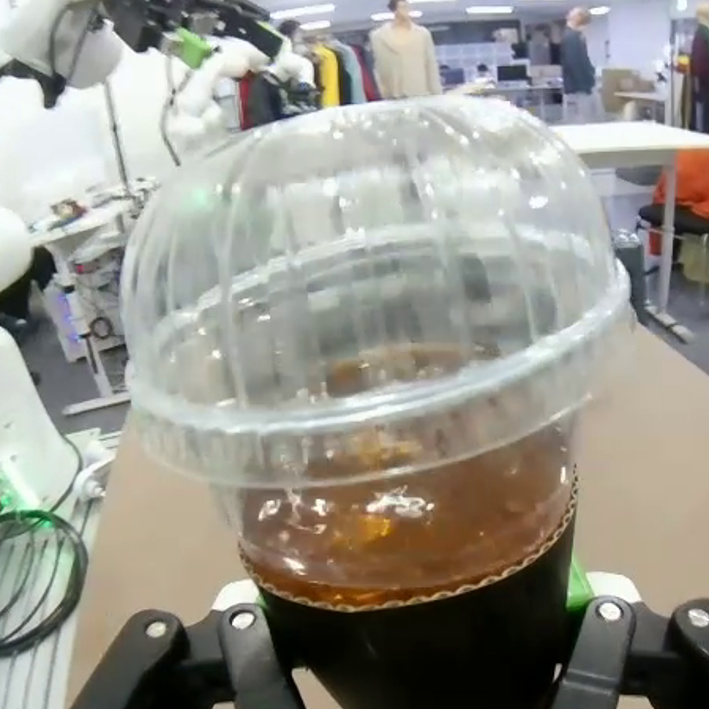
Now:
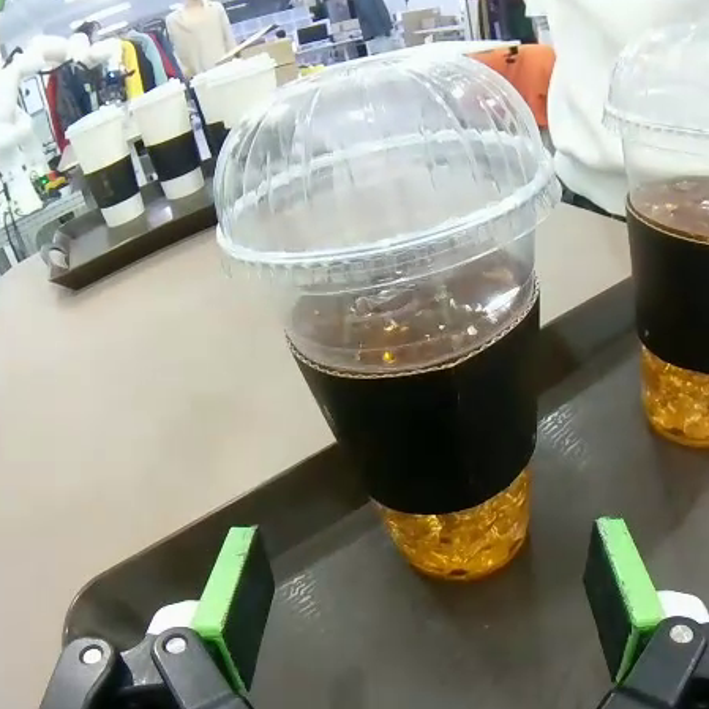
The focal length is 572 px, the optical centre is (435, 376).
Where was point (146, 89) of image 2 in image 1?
[340, 100]
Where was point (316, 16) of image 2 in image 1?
[517, 55]
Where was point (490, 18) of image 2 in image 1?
[693, 97]
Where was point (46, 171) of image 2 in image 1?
hidden
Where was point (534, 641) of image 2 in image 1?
out of view
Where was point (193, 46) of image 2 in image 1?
[395, 67]
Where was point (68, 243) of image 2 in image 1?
hidden
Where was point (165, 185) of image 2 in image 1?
hidden
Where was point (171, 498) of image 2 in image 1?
out of view
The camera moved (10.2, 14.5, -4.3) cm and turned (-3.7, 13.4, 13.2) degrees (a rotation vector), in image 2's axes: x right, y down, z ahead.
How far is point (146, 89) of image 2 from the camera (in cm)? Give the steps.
Match in image 1: (340, 100)
Lens distortion: too large to triangulate
Depth by eye ~ 326.4 cm
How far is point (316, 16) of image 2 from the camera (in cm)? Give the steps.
Match in image 1: (517, 55)
Lens distortion: too large to triangulate
Depth by eye ~ 553.4 cm
